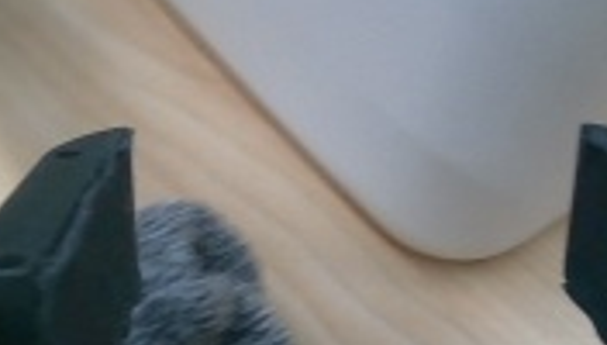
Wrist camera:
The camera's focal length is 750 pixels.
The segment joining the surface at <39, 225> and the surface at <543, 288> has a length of 0.20 m.
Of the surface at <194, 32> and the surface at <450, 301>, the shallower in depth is the surface at <450, 301>.
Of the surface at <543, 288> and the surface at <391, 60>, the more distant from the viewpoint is the surface at <543, 288>.
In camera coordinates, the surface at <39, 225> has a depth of 0.07 m.
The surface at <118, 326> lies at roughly 0.09 m from the camera.
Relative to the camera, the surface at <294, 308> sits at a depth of 0.23 m.
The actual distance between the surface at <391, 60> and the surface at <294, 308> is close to 0.08 m.
